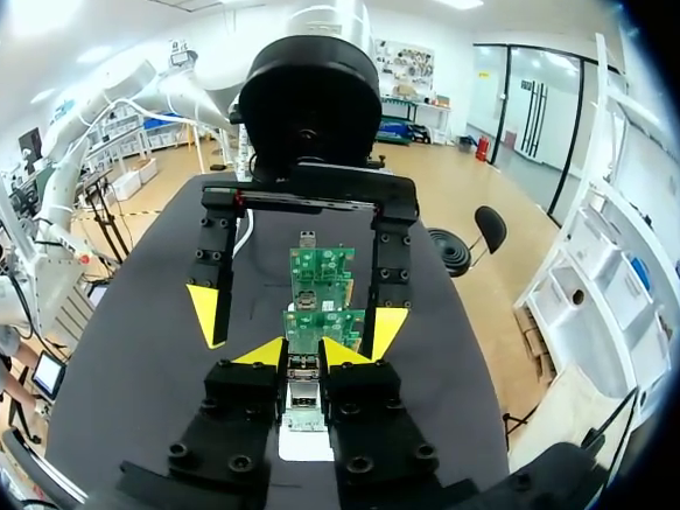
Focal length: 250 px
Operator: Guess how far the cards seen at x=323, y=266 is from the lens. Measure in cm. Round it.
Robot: It's 26 centimetres away.
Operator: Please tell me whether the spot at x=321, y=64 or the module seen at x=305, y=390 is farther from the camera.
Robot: The module seen at x=305, y=390, it's more distant.
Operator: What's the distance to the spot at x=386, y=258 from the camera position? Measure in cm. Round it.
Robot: Looks like 14 centimetres.
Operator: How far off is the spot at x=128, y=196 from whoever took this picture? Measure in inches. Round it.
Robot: Around 83 inches.
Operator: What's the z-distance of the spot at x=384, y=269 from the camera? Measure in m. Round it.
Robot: Depth: 0.14 metres.
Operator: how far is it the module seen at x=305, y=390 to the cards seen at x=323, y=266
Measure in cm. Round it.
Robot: It comes to 15 centimetres.
